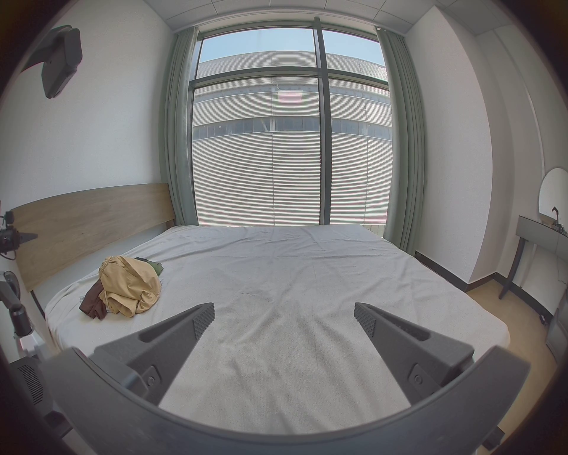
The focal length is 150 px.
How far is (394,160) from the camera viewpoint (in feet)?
4.066

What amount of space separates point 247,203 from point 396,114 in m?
1.814

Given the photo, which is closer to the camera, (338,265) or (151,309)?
(151,309)

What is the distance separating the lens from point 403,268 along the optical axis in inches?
24.51

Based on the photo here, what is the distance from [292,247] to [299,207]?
2.387 ft

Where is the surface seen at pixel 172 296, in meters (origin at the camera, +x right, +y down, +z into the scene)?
(-0.439, 0.272, 0.488)

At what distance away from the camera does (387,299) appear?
0.445 meters

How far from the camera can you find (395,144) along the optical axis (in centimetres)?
119.0

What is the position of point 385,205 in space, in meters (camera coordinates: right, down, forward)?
(1.079, -0.234, 1.435)

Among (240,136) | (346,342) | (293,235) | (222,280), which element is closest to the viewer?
(346,342)

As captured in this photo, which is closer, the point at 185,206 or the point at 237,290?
the point at 237,290

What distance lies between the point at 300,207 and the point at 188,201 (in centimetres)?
116.6

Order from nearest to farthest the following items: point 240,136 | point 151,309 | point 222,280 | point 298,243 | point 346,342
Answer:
point 346,342, point 151,309, point 222,280, point 298,243, point 240,136

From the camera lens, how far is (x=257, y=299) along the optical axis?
508mm

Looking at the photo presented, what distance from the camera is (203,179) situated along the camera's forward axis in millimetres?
1498

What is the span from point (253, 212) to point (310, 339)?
54.06 inches

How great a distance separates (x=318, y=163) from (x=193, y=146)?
53.75 inches

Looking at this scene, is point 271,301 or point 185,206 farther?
point 185,206

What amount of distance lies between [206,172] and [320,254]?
142.1 centimetres

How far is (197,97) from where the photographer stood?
4.205ft

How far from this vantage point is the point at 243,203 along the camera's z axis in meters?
1.560

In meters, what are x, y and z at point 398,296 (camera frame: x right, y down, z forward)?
(0.422, 0.250, 0.451)

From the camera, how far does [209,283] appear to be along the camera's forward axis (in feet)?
1.944
